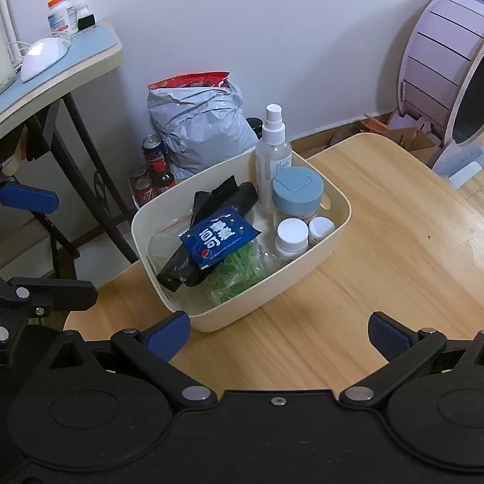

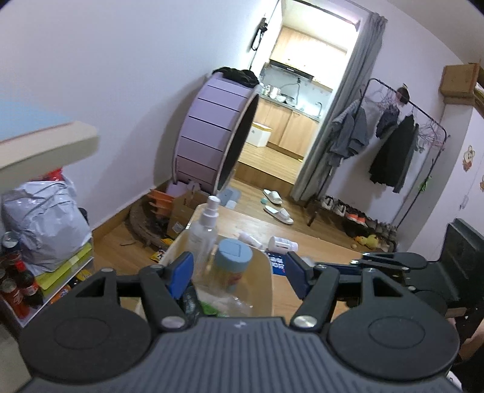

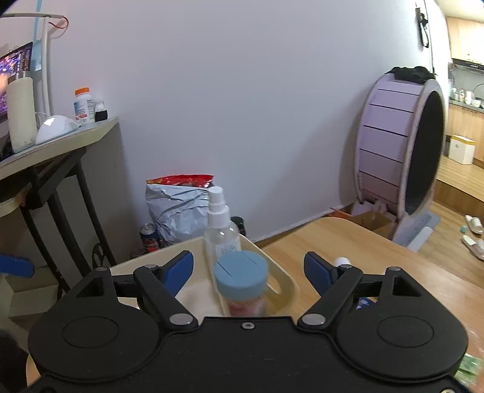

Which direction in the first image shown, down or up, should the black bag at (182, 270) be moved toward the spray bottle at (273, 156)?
up

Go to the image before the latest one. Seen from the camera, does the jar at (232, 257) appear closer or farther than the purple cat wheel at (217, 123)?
closer

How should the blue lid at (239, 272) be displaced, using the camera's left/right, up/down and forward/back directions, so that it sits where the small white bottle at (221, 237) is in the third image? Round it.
2 cm to the left; 3 cm up; 3 cm forward

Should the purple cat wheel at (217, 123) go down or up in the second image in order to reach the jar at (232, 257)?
down

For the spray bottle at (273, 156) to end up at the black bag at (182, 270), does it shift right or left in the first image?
left

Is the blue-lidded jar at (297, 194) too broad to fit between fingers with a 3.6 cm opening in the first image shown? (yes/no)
yes

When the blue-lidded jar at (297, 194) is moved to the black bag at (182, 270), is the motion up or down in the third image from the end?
down

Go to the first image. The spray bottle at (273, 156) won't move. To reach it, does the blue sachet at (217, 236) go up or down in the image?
up

